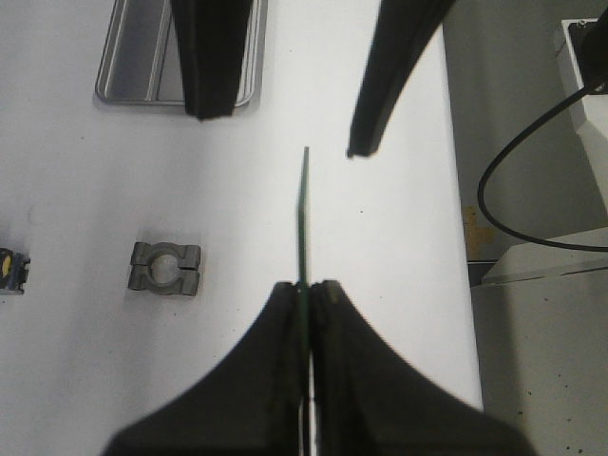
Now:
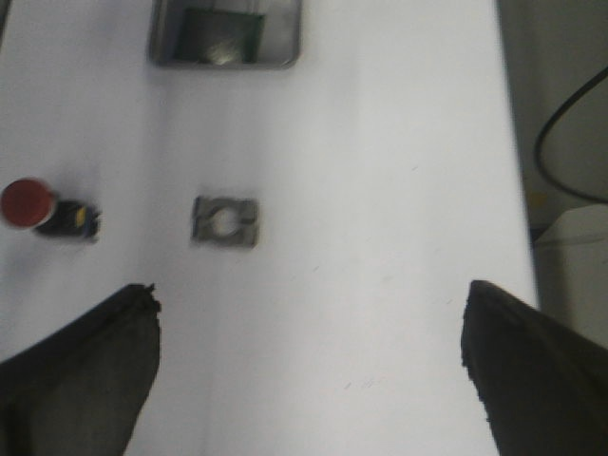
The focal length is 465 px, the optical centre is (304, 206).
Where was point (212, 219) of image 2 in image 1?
[151, 267]
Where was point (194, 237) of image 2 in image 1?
[130, 288]
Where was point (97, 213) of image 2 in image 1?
[26, 260]
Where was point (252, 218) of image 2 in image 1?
[194, 264]
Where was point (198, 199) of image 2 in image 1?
[137, 244]
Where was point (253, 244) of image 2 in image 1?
[193, 294]
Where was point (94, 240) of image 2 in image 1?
[20, 292]
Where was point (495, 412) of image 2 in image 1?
on the gripper
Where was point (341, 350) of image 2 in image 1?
hidden
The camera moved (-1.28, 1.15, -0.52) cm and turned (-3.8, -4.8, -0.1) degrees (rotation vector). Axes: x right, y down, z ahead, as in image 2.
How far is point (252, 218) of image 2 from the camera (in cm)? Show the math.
Match in image 1: (194, 264)
Lens distortion: small
Corrected for the turn = (194, 264) rotated by (3.8, 4.8, 0.1) degrees = (235, 232)
Shift in x = 235 - 252 = -17 px
Pixels from centre = 235 - 304 = -69 px
Depth = (focal length * move right - pixels from centre * move ahead) / shift = (465 * (-1.28) - (-69) * (-0.52)) / (-17) = (-595.2 - 35.88) / (-17) = -631.08 / (-17) = 37.1 cm
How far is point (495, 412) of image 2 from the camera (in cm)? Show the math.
Match in image 1: it moves with the camera, so can't triangulate
Depth by eye ≈ 9.5 cm
